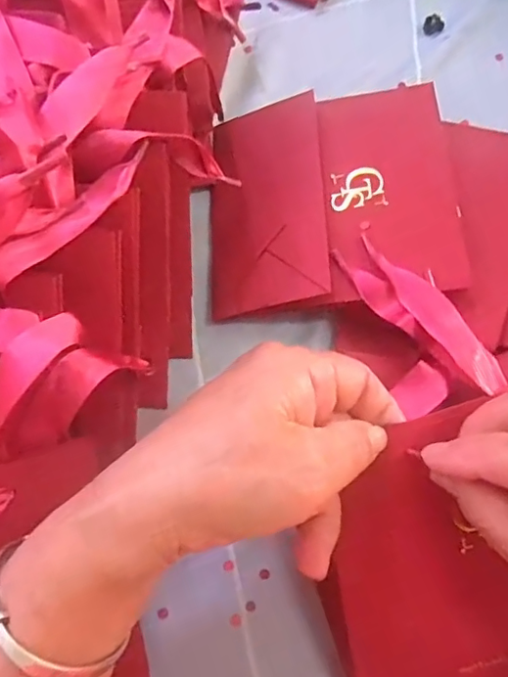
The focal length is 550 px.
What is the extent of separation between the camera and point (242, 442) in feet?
0.588

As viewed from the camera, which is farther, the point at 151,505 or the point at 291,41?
the point at 291,41

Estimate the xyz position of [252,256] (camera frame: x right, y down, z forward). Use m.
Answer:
(-0.001, -0.046, 0.311)

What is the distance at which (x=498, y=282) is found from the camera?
0.965 ft

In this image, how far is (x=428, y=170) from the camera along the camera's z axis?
320 mm

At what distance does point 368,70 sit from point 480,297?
0.191 metres

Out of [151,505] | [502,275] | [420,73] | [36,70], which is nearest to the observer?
[151,505]

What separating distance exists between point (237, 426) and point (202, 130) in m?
0.224

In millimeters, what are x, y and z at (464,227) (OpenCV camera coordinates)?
(116, -61, 304)

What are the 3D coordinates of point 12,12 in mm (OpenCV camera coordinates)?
(-116, -156, 259)

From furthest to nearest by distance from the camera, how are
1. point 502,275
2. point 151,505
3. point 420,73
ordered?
point 420,73, point 502,275, point 151,505

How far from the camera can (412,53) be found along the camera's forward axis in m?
0.383

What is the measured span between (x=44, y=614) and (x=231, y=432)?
87 millimetres

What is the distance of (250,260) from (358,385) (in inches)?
4.72

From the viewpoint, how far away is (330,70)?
0.380 metres

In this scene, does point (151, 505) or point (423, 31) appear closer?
point (151, 505)

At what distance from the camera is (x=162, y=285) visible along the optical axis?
0.932ft

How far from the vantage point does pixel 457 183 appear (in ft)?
1.037

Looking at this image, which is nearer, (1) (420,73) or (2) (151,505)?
(2) (151,505)

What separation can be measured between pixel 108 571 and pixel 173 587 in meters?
0.106

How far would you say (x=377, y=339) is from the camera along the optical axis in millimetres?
300

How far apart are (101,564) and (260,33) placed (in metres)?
0.367

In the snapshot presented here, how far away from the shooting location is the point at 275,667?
0.838ft
